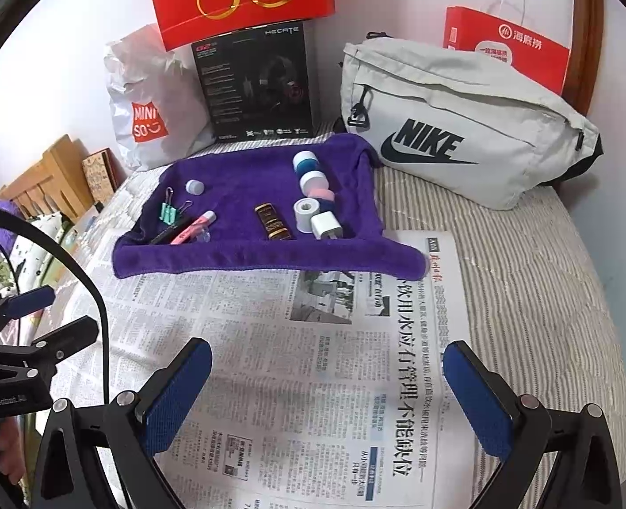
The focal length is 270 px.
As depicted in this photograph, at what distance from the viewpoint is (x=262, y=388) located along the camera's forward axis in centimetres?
21.4

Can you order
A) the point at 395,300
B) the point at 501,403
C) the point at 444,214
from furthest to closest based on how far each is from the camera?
the point at 444,214
the point at 395,300
the point at 501,403

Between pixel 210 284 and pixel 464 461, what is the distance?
315 mm

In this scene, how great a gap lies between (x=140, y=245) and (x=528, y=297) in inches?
19.88

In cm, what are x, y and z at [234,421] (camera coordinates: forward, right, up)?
(19.6, -6.9, -14.2)

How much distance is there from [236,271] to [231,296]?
0.03 meters

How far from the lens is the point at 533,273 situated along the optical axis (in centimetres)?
25.5

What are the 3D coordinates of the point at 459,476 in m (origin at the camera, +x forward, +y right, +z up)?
(0.142, 0.116, -0.181)

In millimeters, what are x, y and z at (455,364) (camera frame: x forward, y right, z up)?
(91, 56, -44)

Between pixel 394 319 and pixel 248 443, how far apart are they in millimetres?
175

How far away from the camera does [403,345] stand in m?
0.23

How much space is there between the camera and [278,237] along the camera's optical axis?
1.030ft

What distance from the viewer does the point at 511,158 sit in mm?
261

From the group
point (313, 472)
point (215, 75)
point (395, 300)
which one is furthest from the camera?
point (215, 75)

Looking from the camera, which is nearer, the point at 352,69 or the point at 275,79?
the point at 352,69

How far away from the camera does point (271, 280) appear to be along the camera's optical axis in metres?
0.29

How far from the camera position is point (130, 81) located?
312 mm

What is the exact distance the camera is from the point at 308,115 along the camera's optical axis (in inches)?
17.95

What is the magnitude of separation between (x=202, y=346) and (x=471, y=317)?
0.24 m

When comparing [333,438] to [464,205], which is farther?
[464,205]

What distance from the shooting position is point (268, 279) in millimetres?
294

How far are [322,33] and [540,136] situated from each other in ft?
1.35
